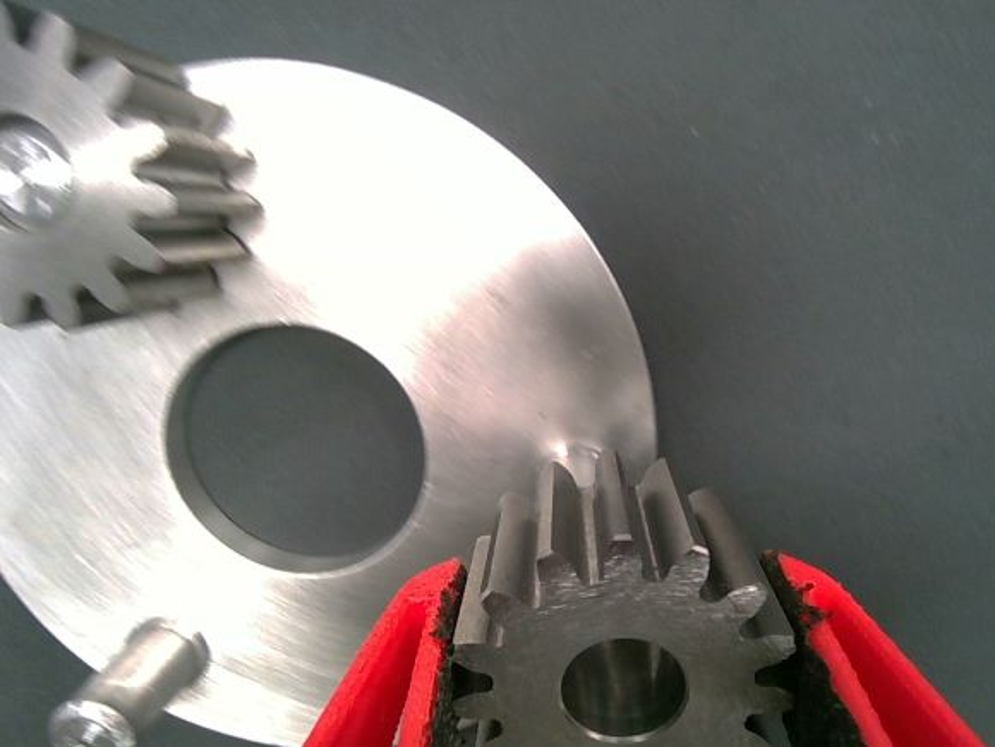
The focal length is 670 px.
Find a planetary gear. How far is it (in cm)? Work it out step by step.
Pixel: (623, 622)
Endpoints: (455, 634), (791, 634)
Size in pixels = 791 - 455 = 336 px
Real size ~ 3.9 cm
Distance = focal length * real size / size in pixels = 670 * 3.9 / 336 = 7.8 cm
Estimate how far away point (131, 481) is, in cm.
12.9
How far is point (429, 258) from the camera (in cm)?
11.8
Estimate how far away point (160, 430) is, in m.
0.126
